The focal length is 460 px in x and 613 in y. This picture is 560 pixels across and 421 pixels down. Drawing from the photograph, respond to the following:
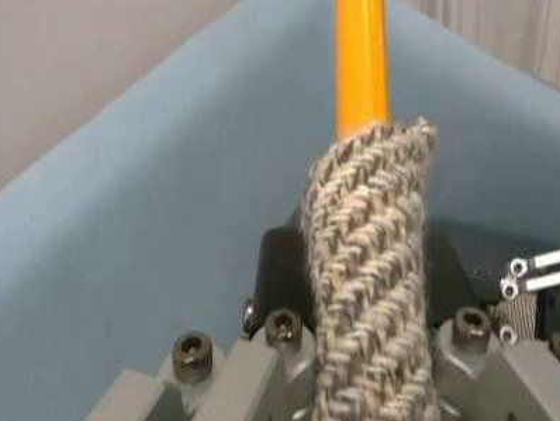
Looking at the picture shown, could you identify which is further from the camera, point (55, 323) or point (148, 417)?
point (55, 323)

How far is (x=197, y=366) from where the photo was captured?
93mm

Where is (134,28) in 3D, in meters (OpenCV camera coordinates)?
(-0.204, -0.191, 0.656)

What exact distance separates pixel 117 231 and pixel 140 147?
3.08 inches

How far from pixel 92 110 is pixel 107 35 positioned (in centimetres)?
7.8

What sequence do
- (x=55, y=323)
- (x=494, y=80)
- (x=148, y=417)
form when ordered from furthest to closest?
1. (x=494, y=80)
2. (x=55, y=323)
3. (x=148, y=417)

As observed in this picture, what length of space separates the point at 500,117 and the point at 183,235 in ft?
1.579

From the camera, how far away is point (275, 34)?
68.9cm

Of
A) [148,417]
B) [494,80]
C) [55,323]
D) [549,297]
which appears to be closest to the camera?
[148,417]

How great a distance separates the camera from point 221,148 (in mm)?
619

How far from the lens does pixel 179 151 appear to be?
0.569 metres

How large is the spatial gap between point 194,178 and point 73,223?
156mm

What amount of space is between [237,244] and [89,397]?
24.5 centimetres

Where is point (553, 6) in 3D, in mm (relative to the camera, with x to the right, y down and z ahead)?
(628, -351, 1020)

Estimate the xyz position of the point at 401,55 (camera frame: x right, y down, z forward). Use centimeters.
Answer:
(19.0, -18.1, 70.8)

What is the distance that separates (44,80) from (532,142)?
2.201ft

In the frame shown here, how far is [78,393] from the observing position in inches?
19.62

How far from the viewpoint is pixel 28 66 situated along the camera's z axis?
0.552 m

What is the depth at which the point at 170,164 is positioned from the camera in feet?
1.843

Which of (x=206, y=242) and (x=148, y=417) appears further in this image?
(x=206, y=242)

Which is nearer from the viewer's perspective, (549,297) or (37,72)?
(549,297)

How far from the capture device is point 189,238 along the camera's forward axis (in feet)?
1.943

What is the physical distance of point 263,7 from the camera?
698 millimetres
